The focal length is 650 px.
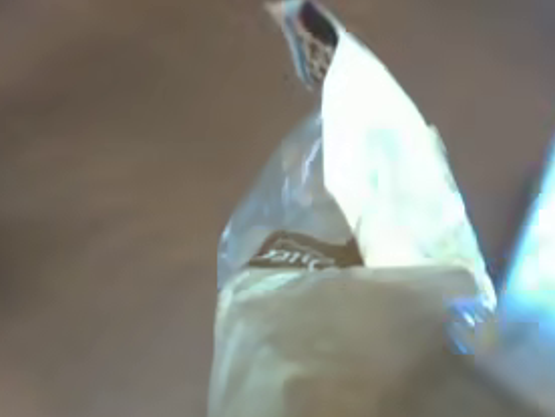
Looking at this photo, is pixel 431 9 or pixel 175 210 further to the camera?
pixel 431 9

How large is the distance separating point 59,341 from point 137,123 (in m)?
0.153

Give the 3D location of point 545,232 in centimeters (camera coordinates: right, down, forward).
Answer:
(12.7, 1.1, 29.6)

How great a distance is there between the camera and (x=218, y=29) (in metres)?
0.487

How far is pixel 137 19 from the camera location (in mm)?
500

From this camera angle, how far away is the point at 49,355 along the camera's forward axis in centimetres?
37.4

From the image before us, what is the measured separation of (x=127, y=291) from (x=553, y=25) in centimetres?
30.3

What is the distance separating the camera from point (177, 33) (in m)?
0.489

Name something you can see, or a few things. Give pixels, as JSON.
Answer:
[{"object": "packet", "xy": [346, 307]}]

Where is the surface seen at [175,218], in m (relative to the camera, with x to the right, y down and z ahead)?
(-0.061, 0.007, 0.410)

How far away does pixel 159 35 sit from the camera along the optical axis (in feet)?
1.605

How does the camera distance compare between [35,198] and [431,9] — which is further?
[431,9]

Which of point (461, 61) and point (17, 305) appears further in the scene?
point (461, 61)

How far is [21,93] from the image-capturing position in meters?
0.474

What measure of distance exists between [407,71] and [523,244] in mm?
187

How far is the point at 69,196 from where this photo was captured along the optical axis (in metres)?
0.427

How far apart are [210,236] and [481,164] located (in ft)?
0.576

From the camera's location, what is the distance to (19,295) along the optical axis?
39.6 centimetres
